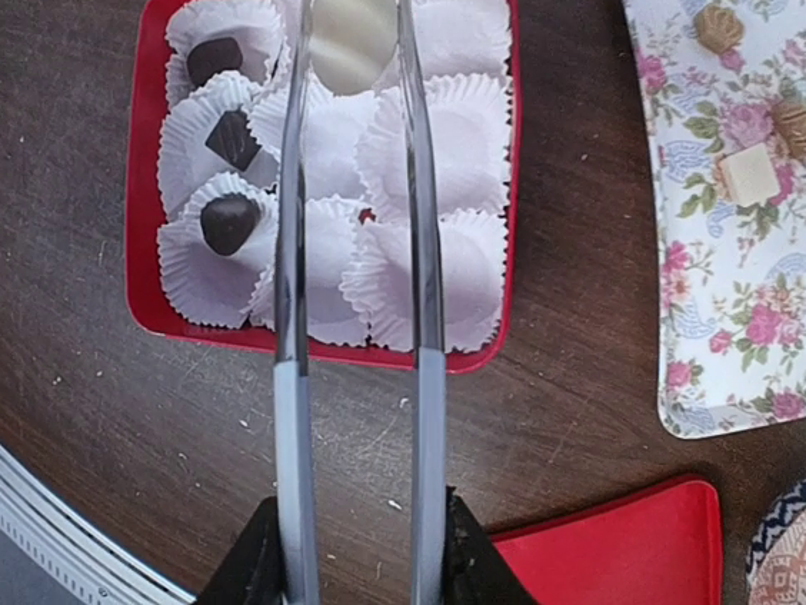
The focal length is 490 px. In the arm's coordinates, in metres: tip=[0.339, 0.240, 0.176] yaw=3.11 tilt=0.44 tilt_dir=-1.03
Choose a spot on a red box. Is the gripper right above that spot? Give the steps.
Red box: pixel (322, 336)
Spot straight below the gripper: (363, 518)
Offset right in the picture ≈ -0.052 m
Offset up in the picture ≈ 0.011 m
Picture right, in the arm's axes = (cos(yaw), sin(yaw)) = (cos(3.11), sin(3.11)) = (-1.000, 0.032)
Picture up, in the arm's axes = (-sin(yaw), cos(yaw)) = (-0.032, -1.000)
Move = offset right × picture right + offset up × picture up = -0.052 × (-1.000, 0.032) + 0.011 × (-0.032, -1.000) = (0.052, -0.013) m
Goal = tip + move = (0.339, 0.240) + (0.052, -0.013) = (0.391, 0.227) m
Length of the move = √(0.052² + (-0.013)²) = 0.054 m
Lined up (within 0.02 m)? 0.054 ≥ 0.02, so no
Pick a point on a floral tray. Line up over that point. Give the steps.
Floral tray: pixel (692, 349)
Spot straight below the gripper: (363, 518)
Offset right in the picture ≈ 0.141 m
Offset up in the picture ≈ -0.003 m
Picture right, in the arm's axes = (cos(yaw), sin(yaw)) = (cos(3.11), sin(3.11)) = (-1.000, 0.032)
Picture up, in the arm's axes = (-sin(yaw), cos(yaw)) = (-0.032, -1.000)
Move = offset right × picture right + offset up × picture up = 0.141 × (-1.000, 0.032) + (-0.003) × (-0.032, -1.000) = (-0.141, 0.008) m
Goal = tip + move = (0.339, 0.240) + (-0.141, 0.008) = (0.198, 0.248) m
Length of the move = √((-0.141)² + 0.008²) = 0.141 m
Lined up already (within 0.02 m)? 0.141 ≥ 0.02, so no
